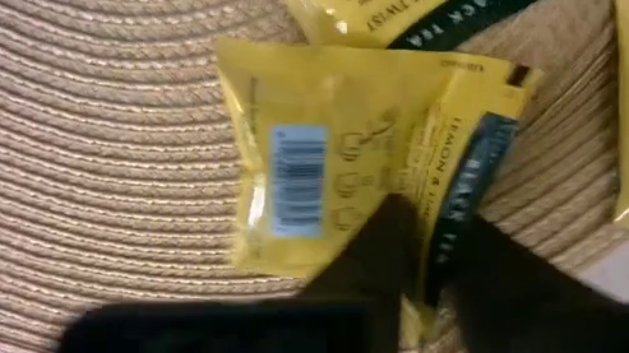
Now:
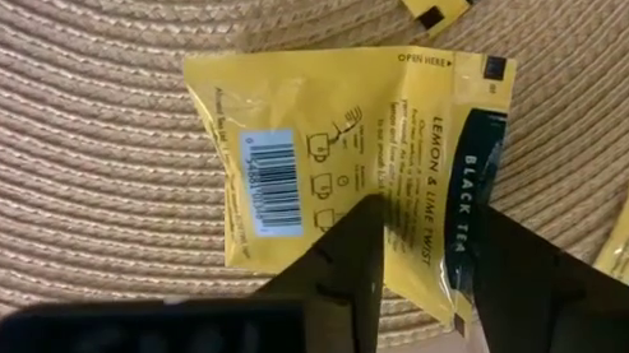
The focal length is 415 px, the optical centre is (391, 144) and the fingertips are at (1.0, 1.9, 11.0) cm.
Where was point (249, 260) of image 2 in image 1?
[258, 260]
